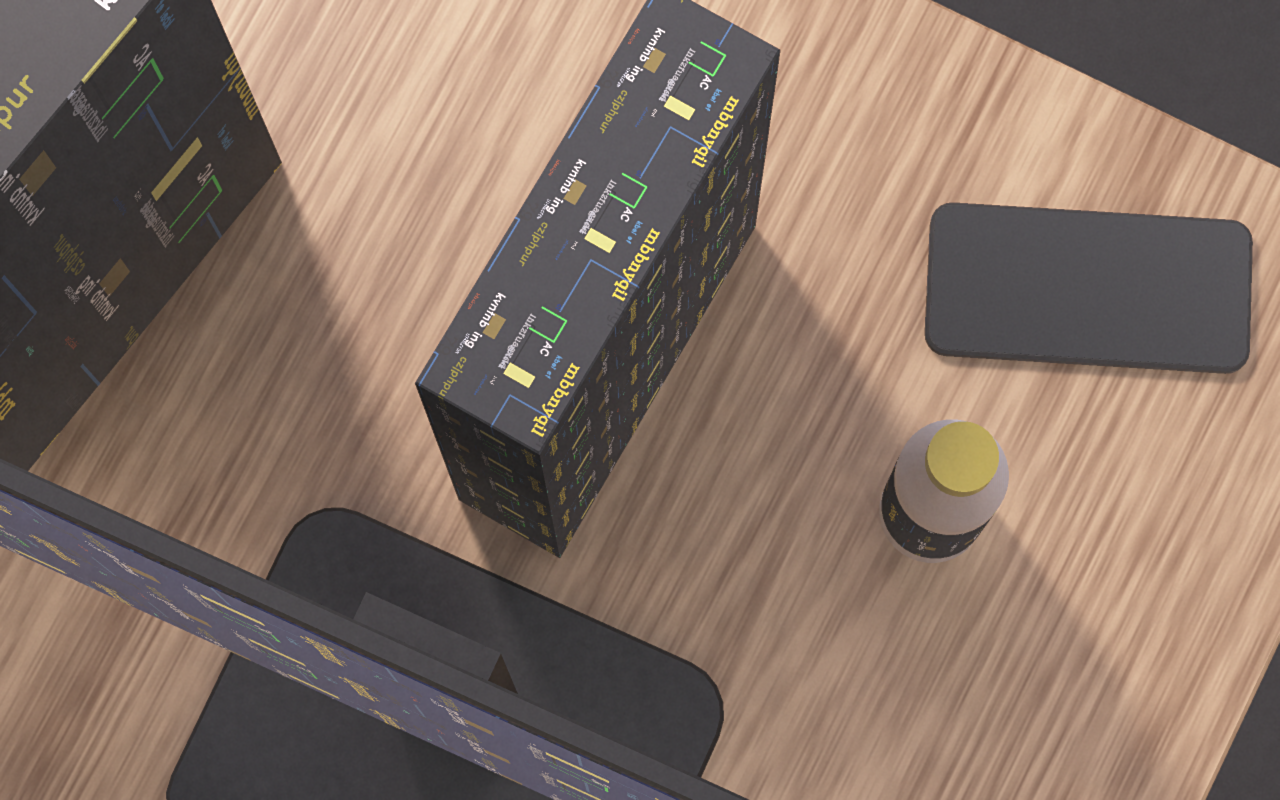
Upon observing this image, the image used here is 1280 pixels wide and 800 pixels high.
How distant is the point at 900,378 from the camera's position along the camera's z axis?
1.430 meters

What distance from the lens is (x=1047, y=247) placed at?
1.433m

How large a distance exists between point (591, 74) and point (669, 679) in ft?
0.962

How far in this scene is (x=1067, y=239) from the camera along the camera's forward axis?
143.4 cm

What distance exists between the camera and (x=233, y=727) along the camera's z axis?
1.389 meters

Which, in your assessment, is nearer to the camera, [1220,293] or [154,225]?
[154,225]

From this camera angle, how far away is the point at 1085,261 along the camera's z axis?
1.432 meters

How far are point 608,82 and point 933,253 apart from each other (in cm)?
30.7

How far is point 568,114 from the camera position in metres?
1.455

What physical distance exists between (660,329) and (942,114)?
0.763 ft

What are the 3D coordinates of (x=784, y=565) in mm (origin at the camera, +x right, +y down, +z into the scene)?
(67, 77, 1413)

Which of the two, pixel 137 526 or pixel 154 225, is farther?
pixel 154 225

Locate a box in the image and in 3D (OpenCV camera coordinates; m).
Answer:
(604, 272), at (-0.013, -0.048, 1.156)

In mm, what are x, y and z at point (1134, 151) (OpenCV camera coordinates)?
(235, -118, 1451)

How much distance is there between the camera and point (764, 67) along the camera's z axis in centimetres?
117.2

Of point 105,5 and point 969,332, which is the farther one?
point 969,332

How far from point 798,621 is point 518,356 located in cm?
30.8

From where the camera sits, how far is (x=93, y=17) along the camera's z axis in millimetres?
1154
